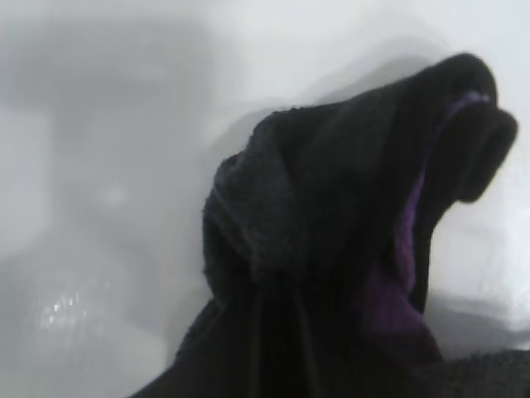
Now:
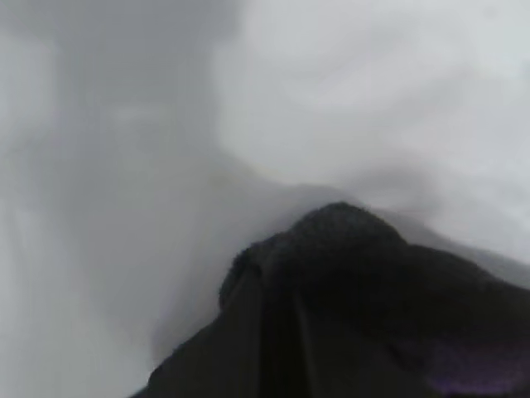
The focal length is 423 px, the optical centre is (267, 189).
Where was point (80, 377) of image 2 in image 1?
out of view
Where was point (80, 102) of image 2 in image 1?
out of view
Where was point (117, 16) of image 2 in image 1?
out of view
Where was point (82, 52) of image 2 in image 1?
out of view
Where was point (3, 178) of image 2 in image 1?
out of view
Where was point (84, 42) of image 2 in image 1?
out of view
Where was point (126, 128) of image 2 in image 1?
out of view
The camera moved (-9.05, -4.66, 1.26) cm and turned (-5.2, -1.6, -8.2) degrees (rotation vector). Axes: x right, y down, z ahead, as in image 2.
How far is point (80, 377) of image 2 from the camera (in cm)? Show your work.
Match in image 1: out of view, so can't triangulate
Depth by eye ≈ 13.5 cm
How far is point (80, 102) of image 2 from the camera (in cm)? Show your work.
Match in image 1: out of view, so can't triangulate
Depth by eye ≈ 12.5 cm
